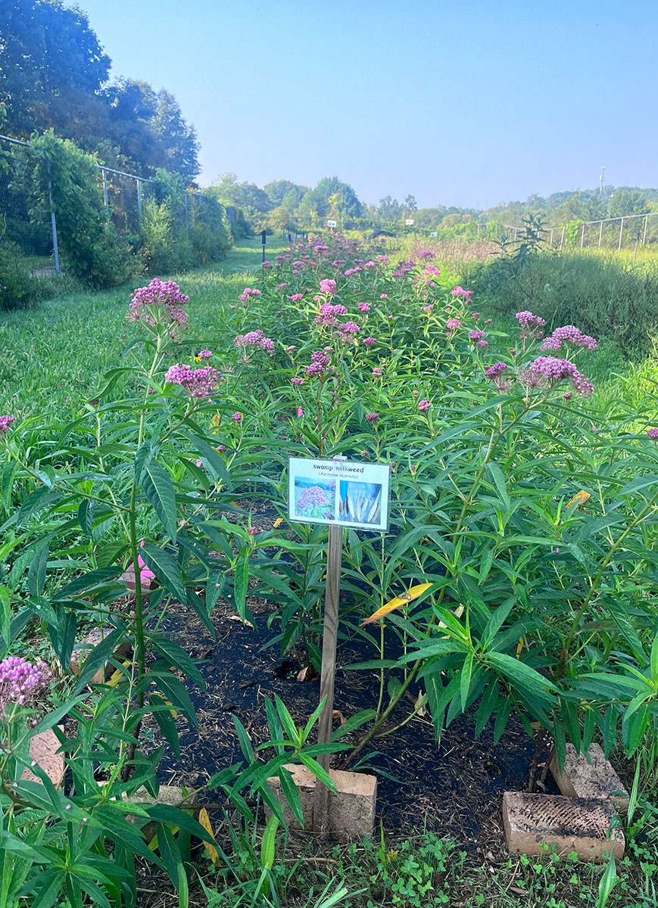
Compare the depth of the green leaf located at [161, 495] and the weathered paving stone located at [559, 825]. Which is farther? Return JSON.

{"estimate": "weathered paving stone"}

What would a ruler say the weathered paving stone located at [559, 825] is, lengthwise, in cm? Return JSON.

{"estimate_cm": 21.0}

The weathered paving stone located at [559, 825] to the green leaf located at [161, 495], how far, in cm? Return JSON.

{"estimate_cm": 90.3}

